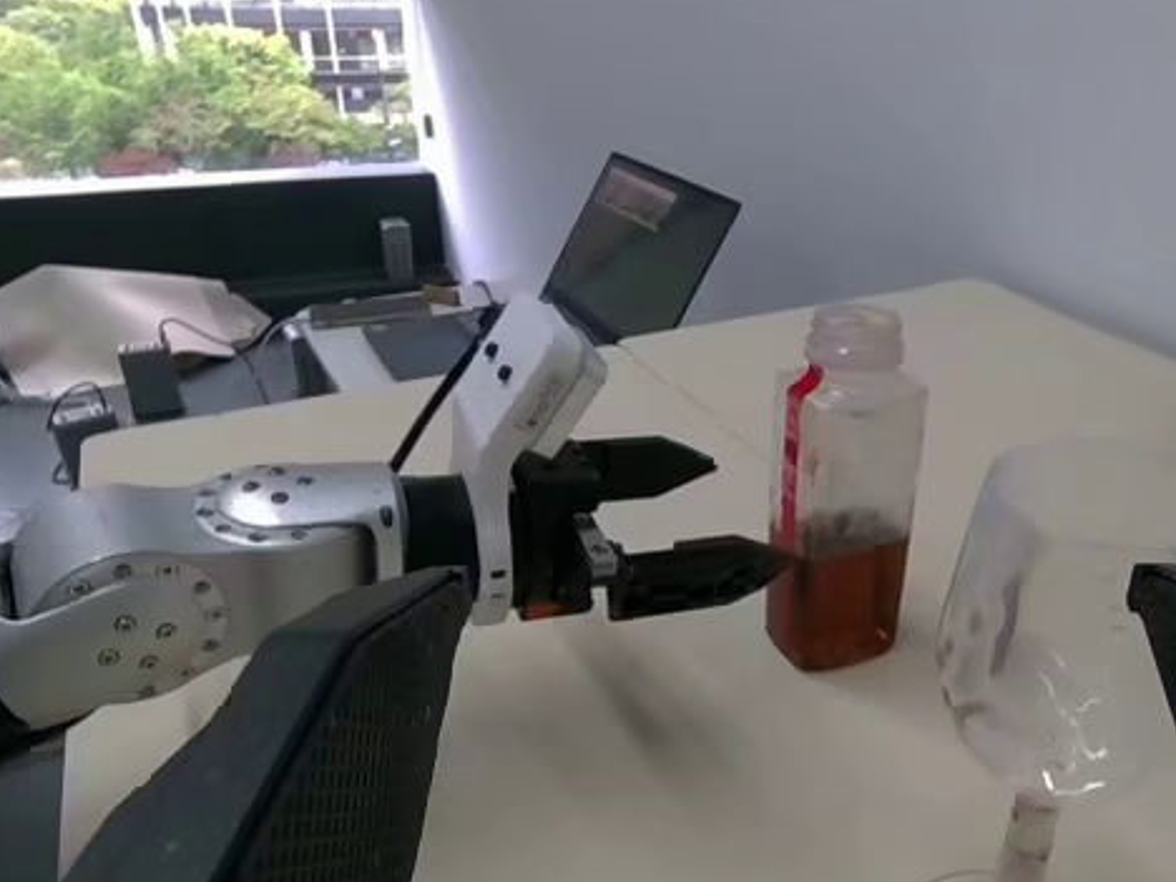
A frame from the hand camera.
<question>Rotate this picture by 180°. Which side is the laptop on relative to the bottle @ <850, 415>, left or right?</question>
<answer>Right</answer>
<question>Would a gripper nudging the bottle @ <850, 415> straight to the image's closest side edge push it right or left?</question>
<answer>Right</answer>
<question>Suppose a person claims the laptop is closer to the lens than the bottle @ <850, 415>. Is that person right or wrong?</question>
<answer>Wrong</answer>
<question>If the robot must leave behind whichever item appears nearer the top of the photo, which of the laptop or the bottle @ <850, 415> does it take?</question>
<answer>The bottle</answer>
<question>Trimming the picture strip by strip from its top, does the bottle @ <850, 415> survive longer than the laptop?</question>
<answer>Yes</answer>
